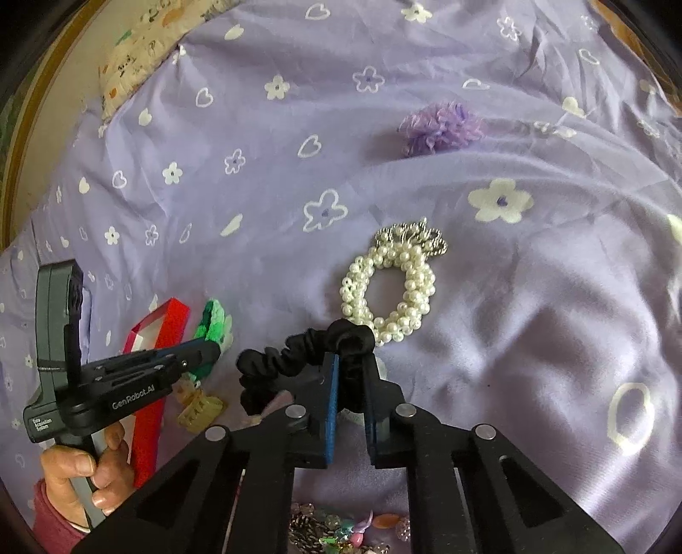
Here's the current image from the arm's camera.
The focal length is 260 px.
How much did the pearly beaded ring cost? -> I can't tell from the photo what it cost.
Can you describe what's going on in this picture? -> A gripper is reaching over a lavender cloth printed with flowers and hearts, with a black scrunchie at its jaws. A ring of pearl-like beads, a fluffy purple accessory, a red-sided box and some colorful beaded items lie around it. At the left, a hand holds another black device.
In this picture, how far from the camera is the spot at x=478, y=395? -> 3.9 in
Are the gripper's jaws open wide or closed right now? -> The jaws are mostly closed, with just a narrow gap between them.
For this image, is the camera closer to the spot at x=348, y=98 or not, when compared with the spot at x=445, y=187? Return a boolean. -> false
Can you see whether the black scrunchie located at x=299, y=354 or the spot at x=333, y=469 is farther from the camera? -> the black scrunchie located at x=299, y=354
